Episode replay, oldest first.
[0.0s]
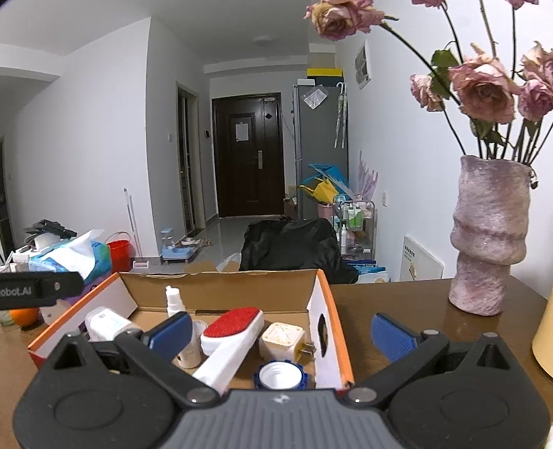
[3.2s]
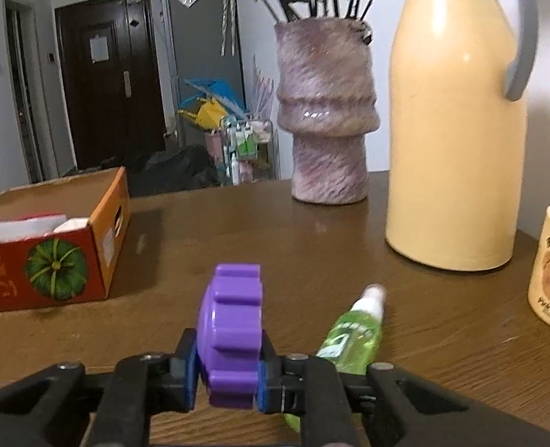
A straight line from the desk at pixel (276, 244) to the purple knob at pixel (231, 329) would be 1.0 ft long.
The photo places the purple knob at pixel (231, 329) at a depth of 0.3 ft.
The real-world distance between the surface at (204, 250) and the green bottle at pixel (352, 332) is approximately 0.7 ft.
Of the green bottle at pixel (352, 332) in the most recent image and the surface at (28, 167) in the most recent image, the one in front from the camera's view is the green bottle at pixel (352, 332) in the most recent image.
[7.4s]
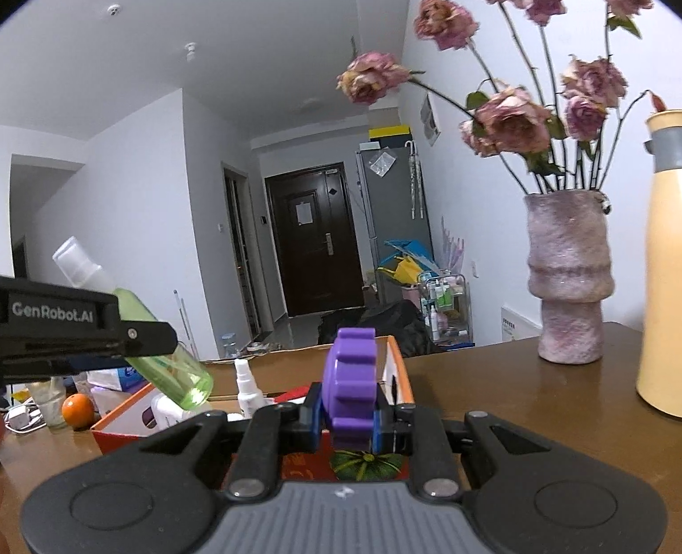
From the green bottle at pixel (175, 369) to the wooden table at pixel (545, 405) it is 1.2 ft.
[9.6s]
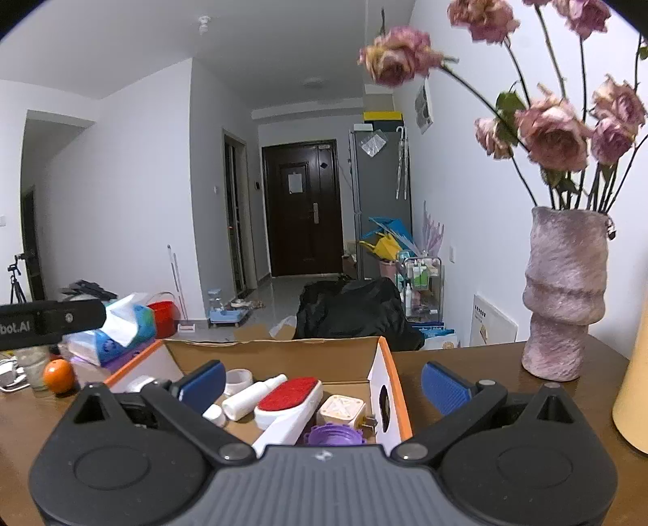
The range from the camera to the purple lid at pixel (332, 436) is 0.8 ft.
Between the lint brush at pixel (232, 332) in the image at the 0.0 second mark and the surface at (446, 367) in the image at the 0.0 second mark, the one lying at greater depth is the lint brush at pixel (232, 332) in the image at the 0.0 second mark.
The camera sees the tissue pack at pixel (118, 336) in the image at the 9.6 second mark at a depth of 1.2 ft.
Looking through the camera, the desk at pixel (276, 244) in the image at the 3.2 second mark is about 1.3 ft away.
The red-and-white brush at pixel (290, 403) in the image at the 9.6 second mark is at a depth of 0.9 ft.
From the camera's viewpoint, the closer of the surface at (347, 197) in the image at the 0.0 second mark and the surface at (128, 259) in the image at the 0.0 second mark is the surface at (347, 197) in the image at the 0.0 second mark.
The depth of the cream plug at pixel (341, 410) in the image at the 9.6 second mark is 1.0 ft.
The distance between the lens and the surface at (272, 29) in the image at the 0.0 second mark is 9.4 ft.
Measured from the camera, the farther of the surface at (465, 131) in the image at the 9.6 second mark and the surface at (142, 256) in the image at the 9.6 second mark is the surface at (142, 256) in the image at the 9.6 second mark.
